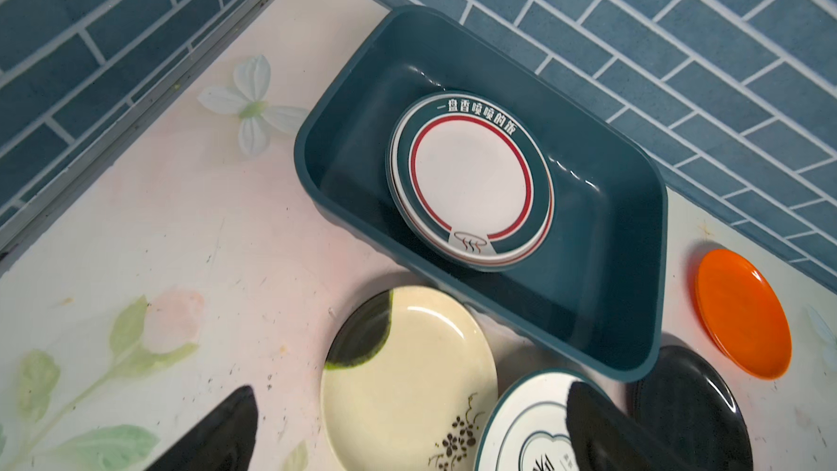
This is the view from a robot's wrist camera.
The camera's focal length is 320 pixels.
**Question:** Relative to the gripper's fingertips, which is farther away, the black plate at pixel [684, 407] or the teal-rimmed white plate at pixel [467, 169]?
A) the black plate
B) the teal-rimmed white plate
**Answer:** A)

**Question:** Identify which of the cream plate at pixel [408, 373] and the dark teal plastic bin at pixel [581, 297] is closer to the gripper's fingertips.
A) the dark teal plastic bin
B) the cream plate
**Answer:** B)

